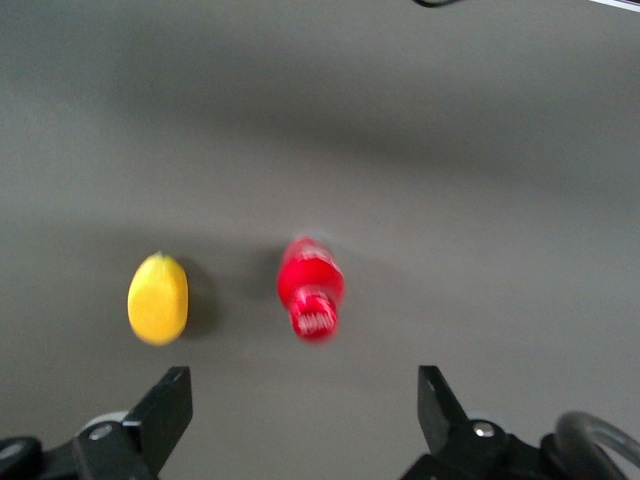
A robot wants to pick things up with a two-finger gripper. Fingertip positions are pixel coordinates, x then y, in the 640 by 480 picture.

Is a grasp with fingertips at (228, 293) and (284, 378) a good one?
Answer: No

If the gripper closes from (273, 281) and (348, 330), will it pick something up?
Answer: Yes

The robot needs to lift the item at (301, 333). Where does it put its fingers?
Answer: [[272, 308], [346, 288]]

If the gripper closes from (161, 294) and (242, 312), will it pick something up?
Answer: No

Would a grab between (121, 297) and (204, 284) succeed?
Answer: Yes

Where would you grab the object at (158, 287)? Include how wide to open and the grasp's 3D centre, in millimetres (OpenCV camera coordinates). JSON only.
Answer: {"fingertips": [[126, 289], [203, 299]], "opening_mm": 74, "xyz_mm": [-155, 53, 376]}

